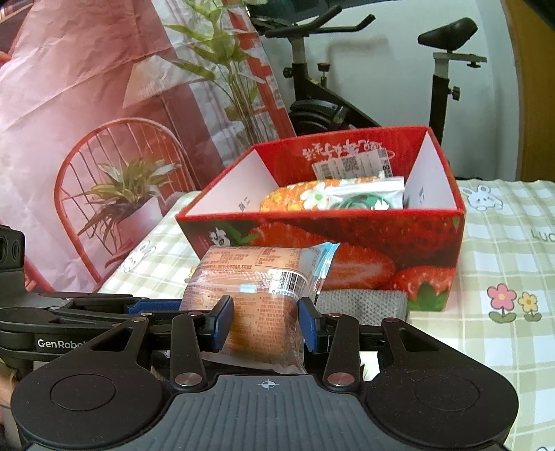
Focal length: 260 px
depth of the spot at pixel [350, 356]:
65 mm
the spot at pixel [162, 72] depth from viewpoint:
590 mm
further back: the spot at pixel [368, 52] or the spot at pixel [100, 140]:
the spot at pixel [368, 52]
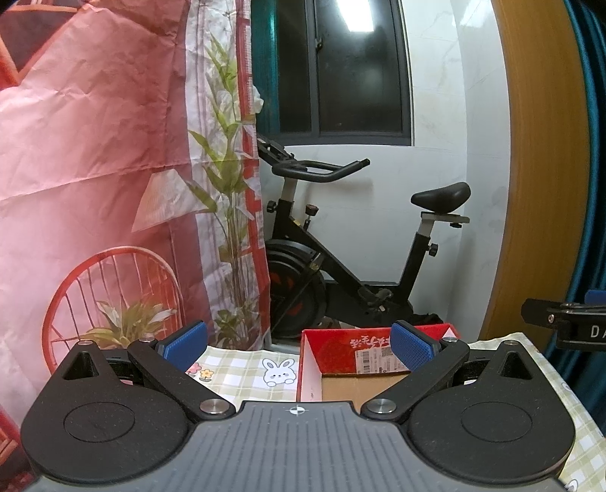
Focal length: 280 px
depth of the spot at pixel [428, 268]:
1365 mm
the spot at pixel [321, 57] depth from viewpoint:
1283 mm
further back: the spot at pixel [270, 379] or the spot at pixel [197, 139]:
the spot at pixel [197, 139]
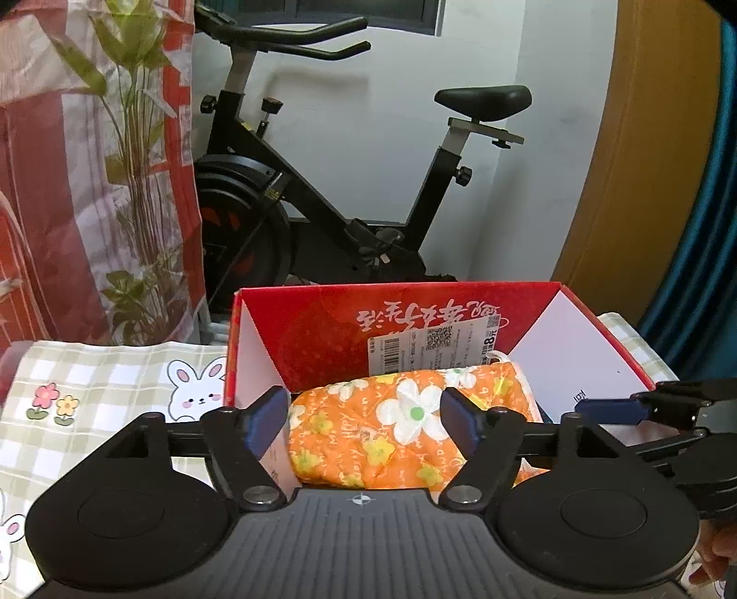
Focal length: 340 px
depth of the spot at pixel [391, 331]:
290 mm
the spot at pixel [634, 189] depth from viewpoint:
492 mm
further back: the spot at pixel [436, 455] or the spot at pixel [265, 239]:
the spot at pixel [265, 239]
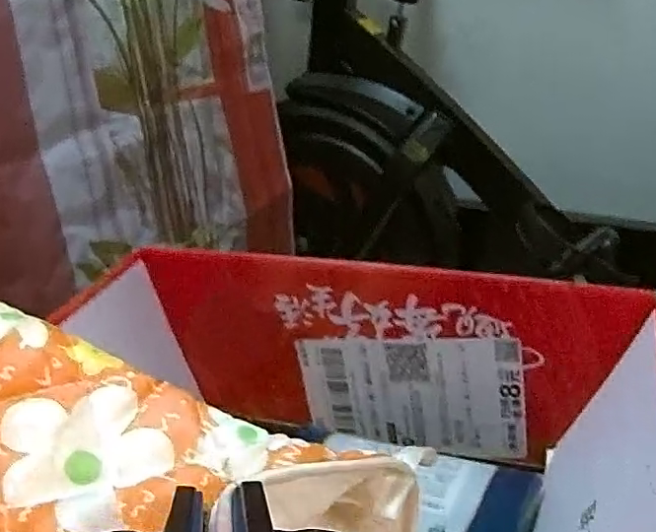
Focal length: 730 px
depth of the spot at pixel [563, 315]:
361 mm
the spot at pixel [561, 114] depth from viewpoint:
1211 mm
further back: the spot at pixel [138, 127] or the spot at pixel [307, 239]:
the spot at pixel [307, 239]
